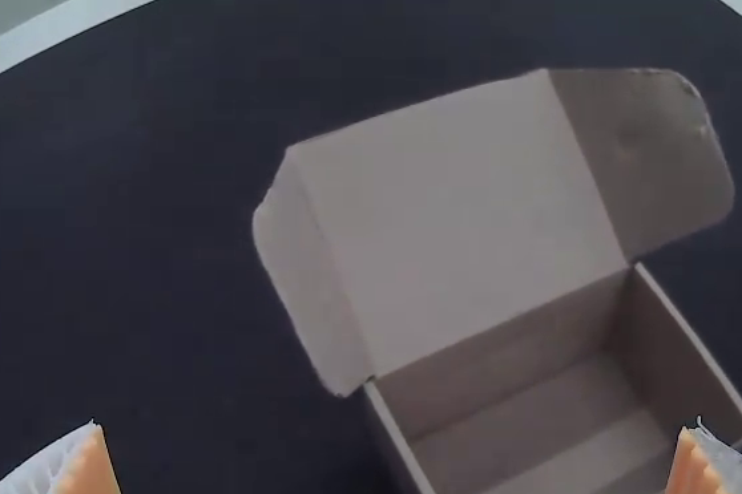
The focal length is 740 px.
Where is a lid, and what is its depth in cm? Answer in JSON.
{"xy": [414, 226], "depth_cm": 37.7}
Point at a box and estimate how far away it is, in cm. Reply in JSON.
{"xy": [450, 242], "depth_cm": 38.1}
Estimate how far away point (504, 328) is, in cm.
39.3
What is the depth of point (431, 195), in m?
0.378
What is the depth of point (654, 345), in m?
0.414
